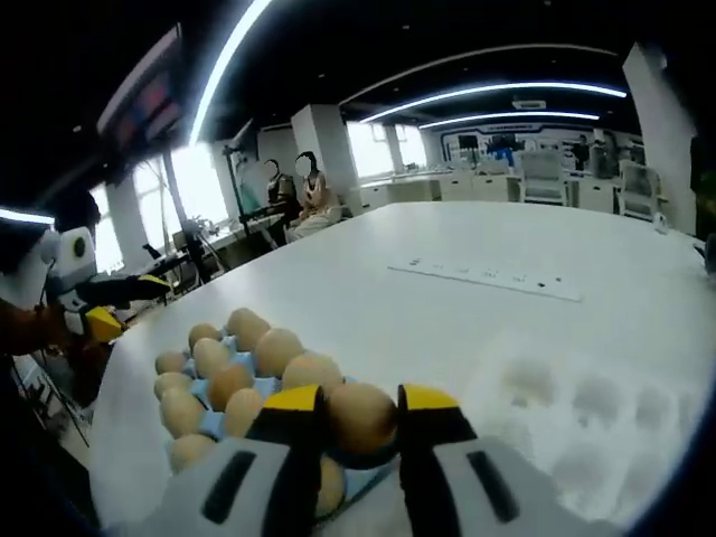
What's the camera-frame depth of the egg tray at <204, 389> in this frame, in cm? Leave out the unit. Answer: 14.0
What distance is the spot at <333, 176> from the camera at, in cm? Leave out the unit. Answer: 392.2
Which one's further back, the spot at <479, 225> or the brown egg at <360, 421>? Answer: spot at <479, 225>
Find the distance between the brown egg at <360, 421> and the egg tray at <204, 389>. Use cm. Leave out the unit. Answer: 14.0
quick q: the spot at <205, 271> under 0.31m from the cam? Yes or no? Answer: no
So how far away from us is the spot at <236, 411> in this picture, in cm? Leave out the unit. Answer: 10.4
